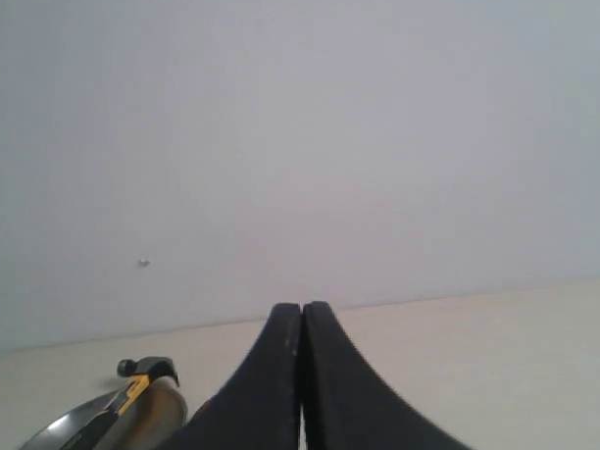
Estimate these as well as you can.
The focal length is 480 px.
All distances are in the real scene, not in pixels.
1. Distance of the point at (47, 118) relative to the point at (556, 125)?
About 70.2 centimetres, straight-line.
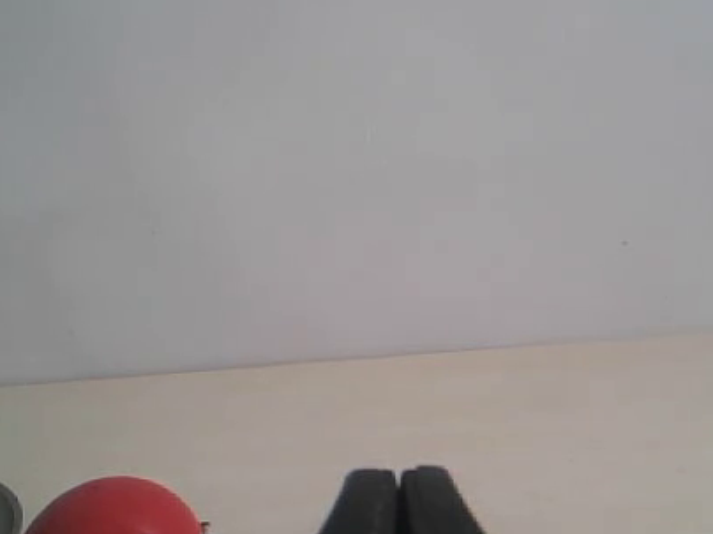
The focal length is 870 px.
2. Distance of the point at (498, 90) relative to the point at (332, 429)?
About 27.0 centimetres, straight-line.
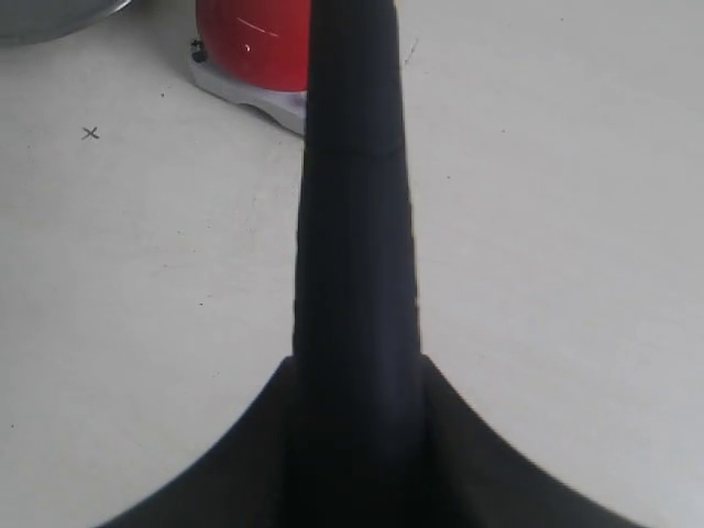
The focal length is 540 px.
3. Distance of the point at (178, 429) relative to the point at (230, 199)?
About 11.5 centimetres, straight-line.
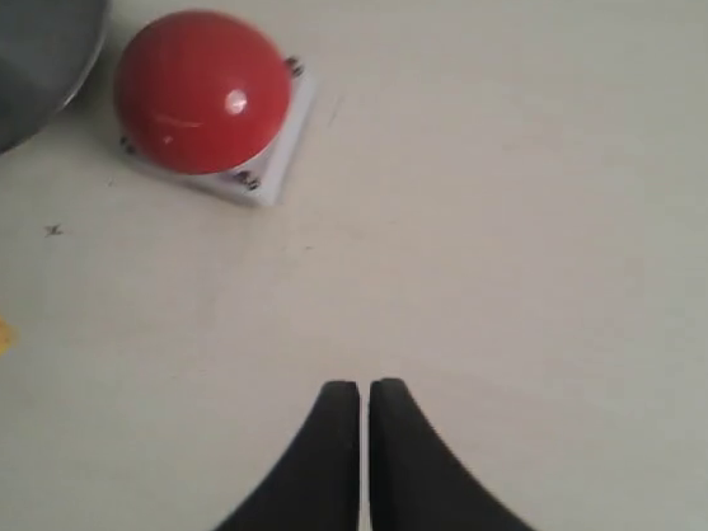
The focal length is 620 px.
4. Distance of the point at (440, 65) relative to the point at (181, 167)?
About 15.5 centimetres, straight-line.
